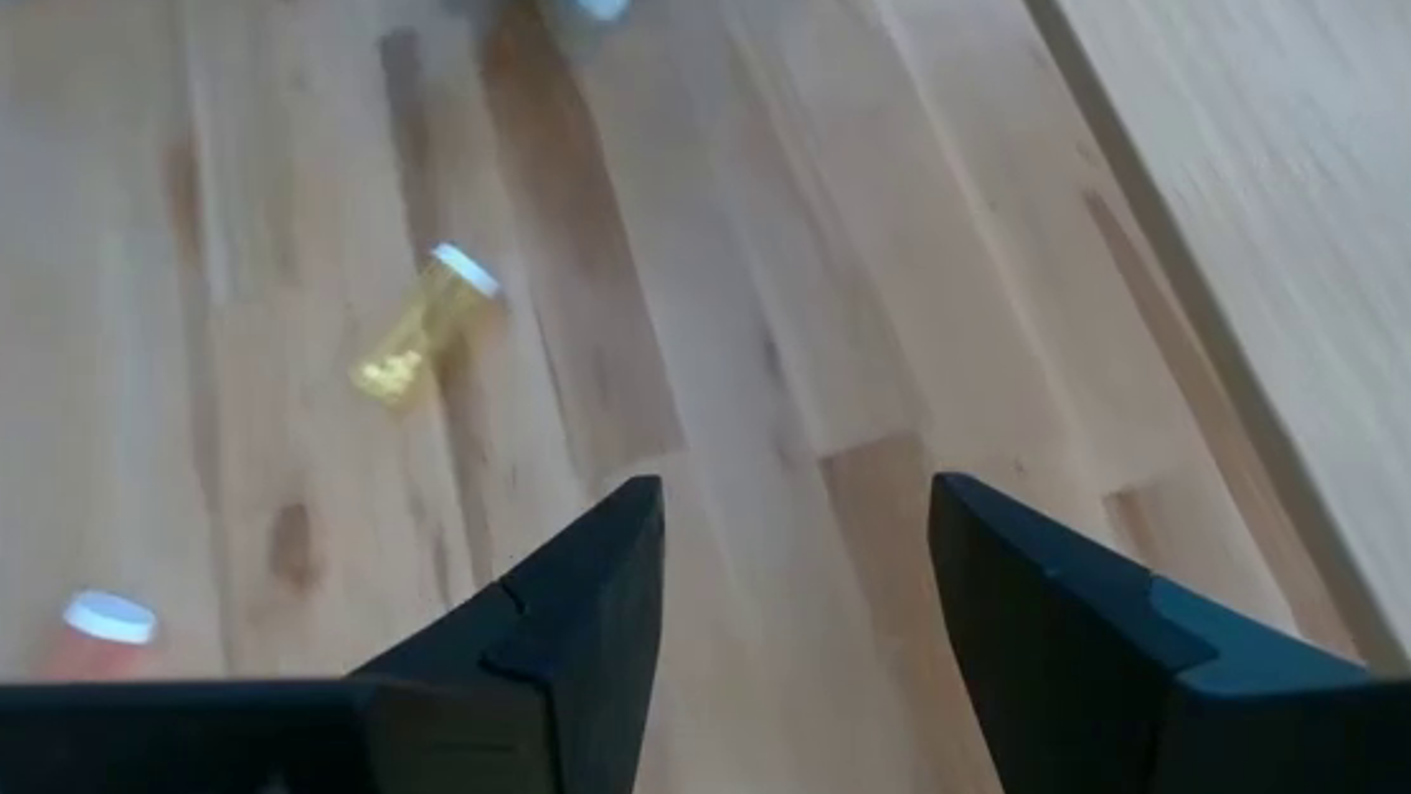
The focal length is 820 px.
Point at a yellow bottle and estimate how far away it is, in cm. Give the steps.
Position in the image: (452, 292)
Edges: (362, 390), (474, 262)
Apparent size = sqrt((474 - 362)^2 + (390 - 262)^2) = 170 px
Physical size: about 6.8 cm
Depth = focal length * physical size / apparent size = 820 * 6.8 / 170 = 32.8 cm
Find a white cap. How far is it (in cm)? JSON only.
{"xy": [110, 617], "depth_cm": 28.4}
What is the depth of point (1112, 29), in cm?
17.8
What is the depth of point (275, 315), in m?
0.335
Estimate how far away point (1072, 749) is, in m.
0.071
